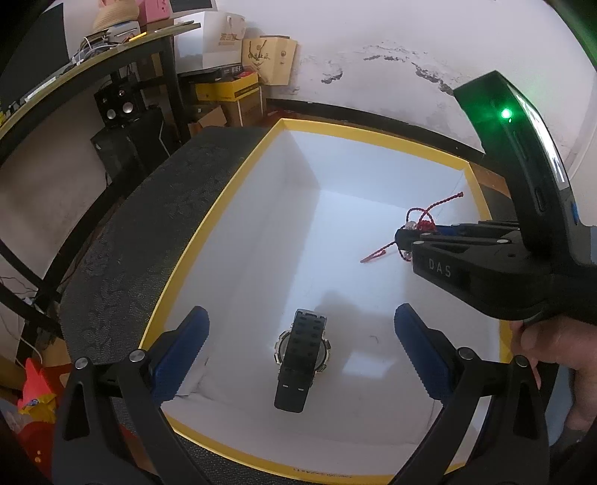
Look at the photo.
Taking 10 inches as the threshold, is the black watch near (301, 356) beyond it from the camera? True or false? false
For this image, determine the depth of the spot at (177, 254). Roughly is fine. Along the camera's viewing axis, the spot at (177, 254) is 10 inches out.
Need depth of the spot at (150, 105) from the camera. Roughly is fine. Along the camera's viewing axis, the spot at (150, 105) is 28 inches out.
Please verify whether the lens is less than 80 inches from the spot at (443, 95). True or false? true
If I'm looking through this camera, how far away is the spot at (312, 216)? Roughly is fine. Looking through the camera, the spot at (312, 216) is about 11 inches away.
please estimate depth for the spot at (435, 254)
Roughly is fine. The spot at (435, 254) lies at roughly 4 inches from the camera.
